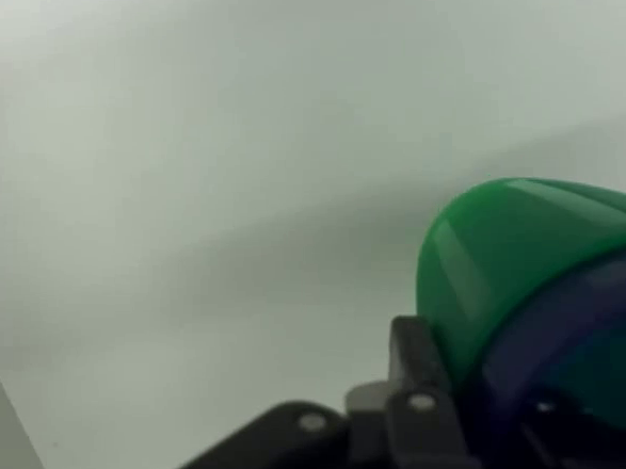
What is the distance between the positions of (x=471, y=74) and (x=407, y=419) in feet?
0.538

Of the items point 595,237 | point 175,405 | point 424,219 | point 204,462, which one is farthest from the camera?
point 175,405

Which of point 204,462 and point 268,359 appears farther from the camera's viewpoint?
point 268,359

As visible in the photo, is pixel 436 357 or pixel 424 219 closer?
pixel 436 357

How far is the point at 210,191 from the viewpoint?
272mm

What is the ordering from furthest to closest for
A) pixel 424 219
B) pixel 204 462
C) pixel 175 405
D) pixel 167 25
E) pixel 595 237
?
pixel 175 405
pixel 424 219
pixel 167 25
pixel 595 237
pixel 204 462

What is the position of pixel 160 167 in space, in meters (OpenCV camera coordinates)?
(-0.053, -0.023, 0.269)

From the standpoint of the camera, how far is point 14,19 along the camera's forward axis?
254 mm

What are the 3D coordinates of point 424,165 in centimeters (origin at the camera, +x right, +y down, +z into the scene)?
(3.8, -2.3, 26.9)

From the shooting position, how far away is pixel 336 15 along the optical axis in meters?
0.254

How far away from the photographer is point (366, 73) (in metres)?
0.259

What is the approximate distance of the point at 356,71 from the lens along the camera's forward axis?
0.850 feet

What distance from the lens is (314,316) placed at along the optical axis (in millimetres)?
286

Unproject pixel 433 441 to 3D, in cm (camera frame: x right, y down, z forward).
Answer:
(1.8, 3.1, 11.5)

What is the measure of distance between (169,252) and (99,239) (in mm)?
25

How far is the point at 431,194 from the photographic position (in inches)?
10.72

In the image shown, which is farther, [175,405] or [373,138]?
[175,405]

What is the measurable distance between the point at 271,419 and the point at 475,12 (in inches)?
6.92

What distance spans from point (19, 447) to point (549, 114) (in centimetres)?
23.0

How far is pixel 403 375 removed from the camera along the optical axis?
0.472ft

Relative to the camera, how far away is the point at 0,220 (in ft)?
0.904

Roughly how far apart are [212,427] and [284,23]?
15.3cm
